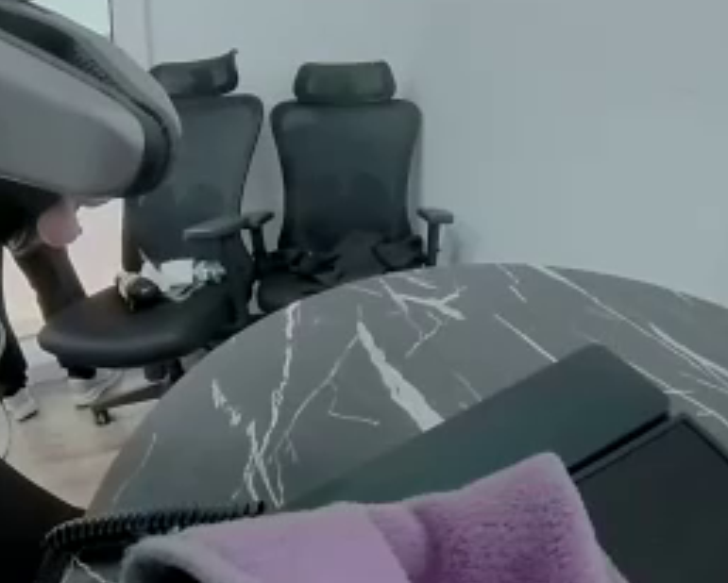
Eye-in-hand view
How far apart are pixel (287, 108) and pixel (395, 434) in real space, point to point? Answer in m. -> 1.510 m
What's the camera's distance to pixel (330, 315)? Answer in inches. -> 16.9 in
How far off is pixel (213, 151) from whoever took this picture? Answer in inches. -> 53.1 in
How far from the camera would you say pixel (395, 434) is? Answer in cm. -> 25.8 cm
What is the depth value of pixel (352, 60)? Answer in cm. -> 160.7 cm
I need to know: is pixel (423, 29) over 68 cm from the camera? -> yep
